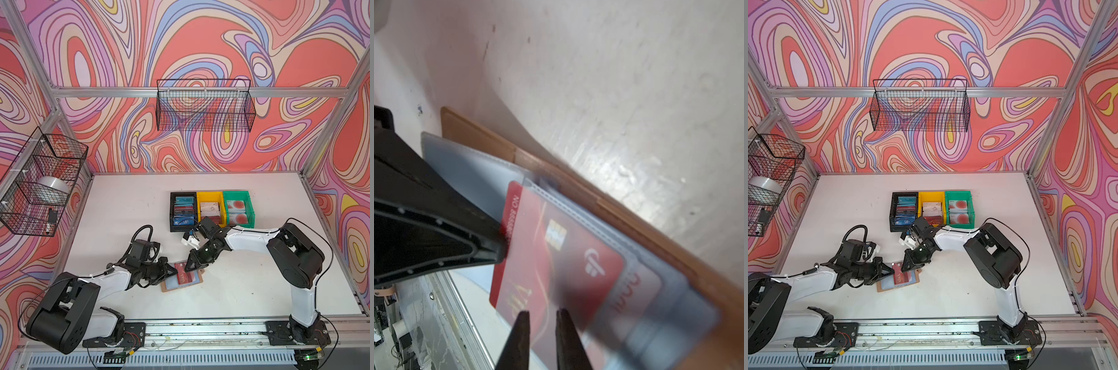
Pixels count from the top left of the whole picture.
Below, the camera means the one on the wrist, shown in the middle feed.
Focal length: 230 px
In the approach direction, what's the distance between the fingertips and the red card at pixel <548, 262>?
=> 1.3 centimeters forward.
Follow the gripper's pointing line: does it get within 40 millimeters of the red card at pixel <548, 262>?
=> Yep.
